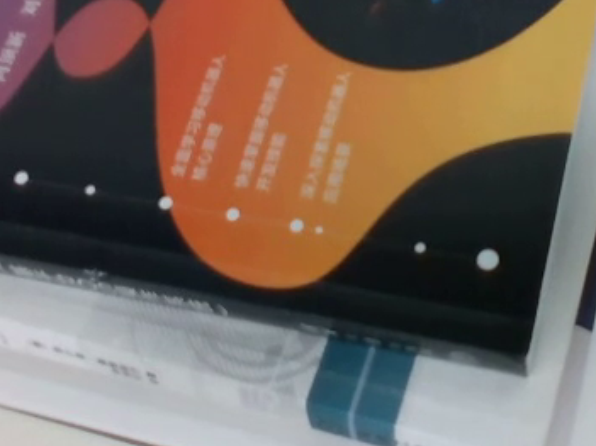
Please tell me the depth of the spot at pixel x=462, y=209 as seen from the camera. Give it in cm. approximately 22.4 centimeters
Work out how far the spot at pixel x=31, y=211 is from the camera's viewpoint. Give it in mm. approximately 249 millimeters
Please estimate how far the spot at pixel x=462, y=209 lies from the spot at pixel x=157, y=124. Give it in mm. approximately 77 millimeters
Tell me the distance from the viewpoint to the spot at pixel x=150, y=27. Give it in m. approximately 0.262 meters
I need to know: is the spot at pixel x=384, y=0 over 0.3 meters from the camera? no
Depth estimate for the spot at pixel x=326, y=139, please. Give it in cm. approximately 23.8 centimeters
